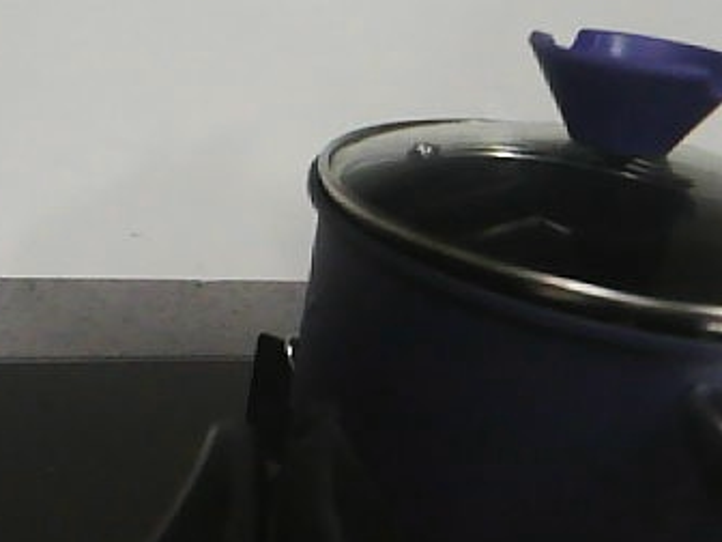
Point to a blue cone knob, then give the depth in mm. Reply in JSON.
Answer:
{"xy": [639, 84], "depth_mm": 279}

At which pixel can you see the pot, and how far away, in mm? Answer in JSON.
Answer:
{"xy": [557, 414], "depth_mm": 260}

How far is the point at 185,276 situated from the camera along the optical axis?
0.585 metres

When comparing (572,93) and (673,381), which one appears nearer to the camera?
(673,381)

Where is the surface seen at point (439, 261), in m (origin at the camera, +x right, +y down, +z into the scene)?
(0.019, -0.002, 0.260)

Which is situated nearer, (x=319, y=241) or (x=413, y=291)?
(x=413, y=291)

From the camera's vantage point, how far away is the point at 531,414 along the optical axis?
263 mm

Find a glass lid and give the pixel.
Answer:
[622,218]

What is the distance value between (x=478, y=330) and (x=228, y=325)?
29.5 cm

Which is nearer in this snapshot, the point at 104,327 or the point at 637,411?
the point at 637,411

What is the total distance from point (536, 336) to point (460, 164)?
75 millimetres

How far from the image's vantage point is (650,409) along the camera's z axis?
0.256 metres

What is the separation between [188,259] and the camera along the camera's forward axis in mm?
583

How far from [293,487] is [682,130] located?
230mm

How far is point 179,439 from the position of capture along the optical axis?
43.7cm

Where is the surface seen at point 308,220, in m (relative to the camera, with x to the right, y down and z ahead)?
(-0.030, -0.029, 0.597)

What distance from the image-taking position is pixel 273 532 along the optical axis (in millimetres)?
98

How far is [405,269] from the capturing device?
0.872 ft

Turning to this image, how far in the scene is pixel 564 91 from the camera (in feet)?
0.983

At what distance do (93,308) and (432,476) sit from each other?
29.6cm
